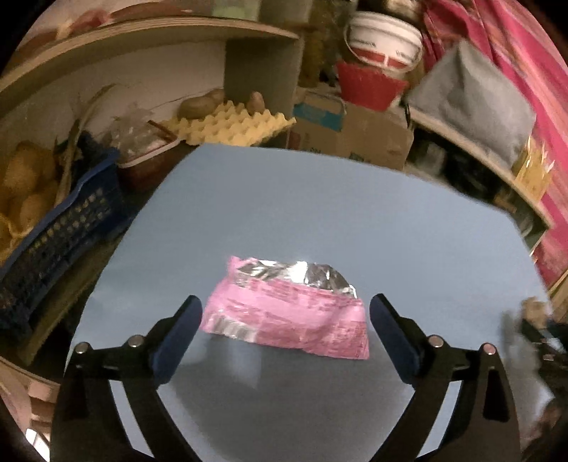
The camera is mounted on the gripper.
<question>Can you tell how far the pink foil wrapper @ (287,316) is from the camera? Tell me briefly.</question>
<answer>The pink foil wrapper @ (287,316) sits 138 millimeters from the camera.</answer>
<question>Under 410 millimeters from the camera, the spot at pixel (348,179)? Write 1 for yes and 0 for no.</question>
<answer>1</answer>
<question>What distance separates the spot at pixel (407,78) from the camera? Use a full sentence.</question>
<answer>Along the camera's viewing axis, the spot at pixel (407,78) is 604 millimeters out.</answer>
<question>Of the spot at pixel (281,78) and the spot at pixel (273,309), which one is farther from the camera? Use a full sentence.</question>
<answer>Between the spot at pixel (273,309) and the spot at pixel (281,78), the greater distance from the camera belongs to the spot at pixel (281,78).</answer>
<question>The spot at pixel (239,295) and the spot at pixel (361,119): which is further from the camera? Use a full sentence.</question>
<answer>Ranking the spot at pixel (239,295) and the spot at pixel (361,119) by depth, the farther comes out as the spot at pixel (361,119).</answer>
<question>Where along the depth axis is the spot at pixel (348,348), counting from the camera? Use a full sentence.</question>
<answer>The camera sees the spot at pixel (348,348) at a depth of 134 millimeters.</answer>
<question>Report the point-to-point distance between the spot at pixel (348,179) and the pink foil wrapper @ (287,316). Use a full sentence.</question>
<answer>The real-world distance between the spot at pixel (348,179) and the pink foil wrapper @ (287,316) is approximately 211 millimeters.</answer>
